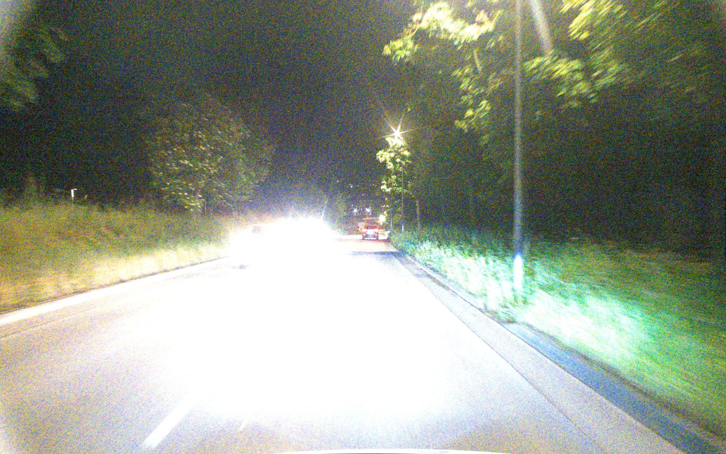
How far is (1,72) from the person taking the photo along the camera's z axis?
35.5 feet

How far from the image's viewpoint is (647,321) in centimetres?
576

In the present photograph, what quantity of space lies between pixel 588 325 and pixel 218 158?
23220 mm

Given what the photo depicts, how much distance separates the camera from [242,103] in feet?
110

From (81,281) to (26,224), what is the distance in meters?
4.42

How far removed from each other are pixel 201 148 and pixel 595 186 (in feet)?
57.0

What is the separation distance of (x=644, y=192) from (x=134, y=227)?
62.3 ft

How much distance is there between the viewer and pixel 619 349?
19.3 ft

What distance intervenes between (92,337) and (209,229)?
815 inches

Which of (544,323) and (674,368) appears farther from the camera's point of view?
(544,323)

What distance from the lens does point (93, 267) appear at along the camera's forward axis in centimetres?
1271

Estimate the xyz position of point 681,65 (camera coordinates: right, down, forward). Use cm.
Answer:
(426, -205, 832)

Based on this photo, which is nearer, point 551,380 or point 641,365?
point 641,365

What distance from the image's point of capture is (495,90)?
1638cm

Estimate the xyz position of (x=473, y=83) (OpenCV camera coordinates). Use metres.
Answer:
(2.91, -3.71, 17.00)

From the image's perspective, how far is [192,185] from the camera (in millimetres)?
26190

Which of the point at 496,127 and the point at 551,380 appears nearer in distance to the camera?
the point at 551,380

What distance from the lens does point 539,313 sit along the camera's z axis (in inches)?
337

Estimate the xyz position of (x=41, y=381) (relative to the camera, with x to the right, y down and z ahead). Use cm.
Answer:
(-320, 147, 597)

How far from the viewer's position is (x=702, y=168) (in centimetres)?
1857

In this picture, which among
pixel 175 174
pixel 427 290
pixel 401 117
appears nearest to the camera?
pixel 427 290

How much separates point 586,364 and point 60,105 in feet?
132

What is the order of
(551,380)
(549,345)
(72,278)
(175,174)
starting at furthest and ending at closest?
(175,174)
(72,278)
(549,345)
(551,380)
